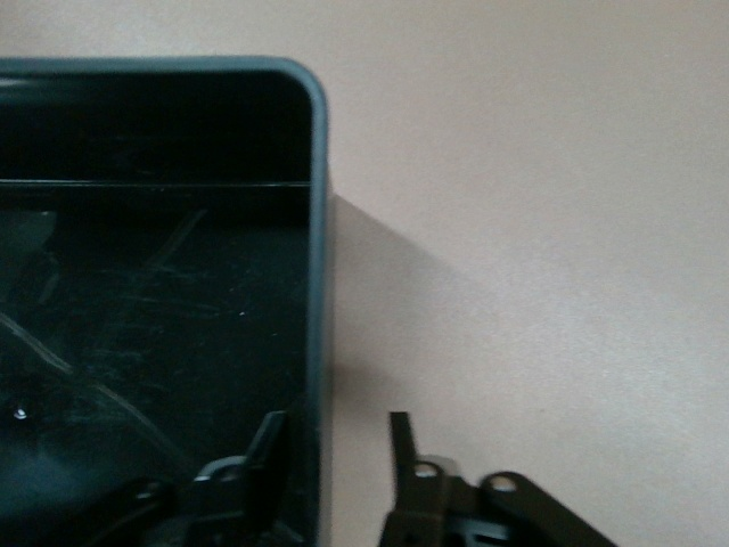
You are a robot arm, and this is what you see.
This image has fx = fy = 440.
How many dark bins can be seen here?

There is one dark bin.

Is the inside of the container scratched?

Yes, it has visible scratches.

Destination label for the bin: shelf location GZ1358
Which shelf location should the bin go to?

The bin should go to shelf location GZ1358.

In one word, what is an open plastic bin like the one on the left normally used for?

Storage

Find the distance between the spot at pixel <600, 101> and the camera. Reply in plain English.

Its depth is about 8.0 inches.

